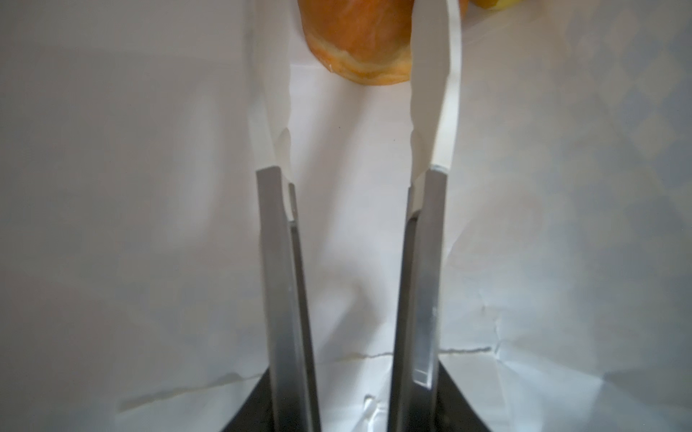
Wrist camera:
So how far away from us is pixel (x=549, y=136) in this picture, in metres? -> 0.175 m
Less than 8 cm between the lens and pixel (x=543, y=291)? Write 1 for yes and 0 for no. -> 0
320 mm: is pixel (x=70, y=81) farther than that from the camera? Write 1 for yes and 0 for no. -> 0
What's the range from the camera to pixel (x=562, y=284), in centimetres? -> 18.5 cm
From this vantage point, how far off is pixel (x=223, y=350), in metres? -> 0.171 m
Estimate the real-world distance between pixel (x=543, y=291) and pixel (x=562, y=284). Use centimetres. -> 1.5 cm
